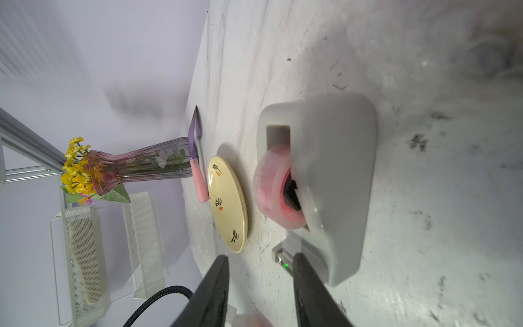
* **the cream dinner plate at [226, 194] L/R:** left
* **fingertip plane to the cream dinner plate at [226, 194]:** 9 inches
